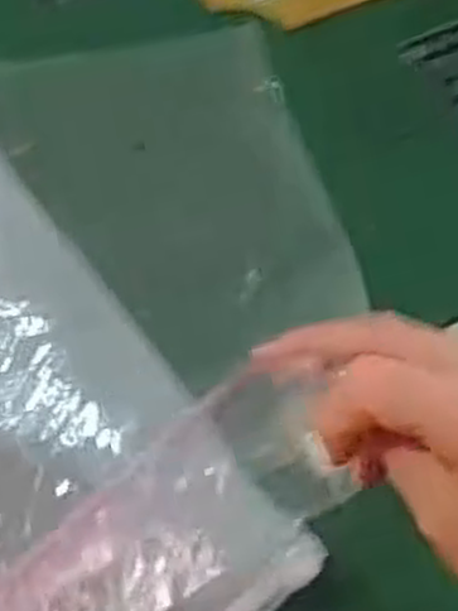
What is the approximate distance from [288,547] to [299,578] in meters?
0.01

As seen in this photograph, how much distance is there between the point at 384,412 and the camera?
0.991 feet

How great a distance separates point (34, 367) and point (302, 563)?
0.15 meters

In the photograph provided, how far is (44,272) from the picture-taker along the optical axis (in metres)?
0.48

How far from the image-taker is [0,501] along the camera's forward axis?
0.42 meters

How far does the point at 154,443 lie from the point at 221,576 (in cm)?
6.0

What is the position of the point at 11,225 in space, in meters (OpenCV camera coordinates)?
(-0.109, -0.040, 0.493)

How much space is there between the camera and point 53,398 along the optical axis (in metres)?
0.44

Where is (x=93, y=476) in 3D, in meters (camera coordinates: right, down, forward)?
(-0.057, 0.072, 0.422)

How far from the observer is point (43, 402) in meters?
0.44

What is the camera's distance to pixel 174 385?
0.44m

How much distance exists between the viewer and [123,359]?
0.45 m

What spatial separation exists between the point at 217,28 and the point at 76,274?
0.661ft

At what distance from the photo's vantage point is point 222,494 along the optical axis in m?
0.41

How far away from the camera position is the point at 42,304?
47.1 centimetres

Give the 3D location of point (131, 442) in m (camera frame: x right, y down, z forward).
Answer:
(-0.042, 0.058, 0.425)
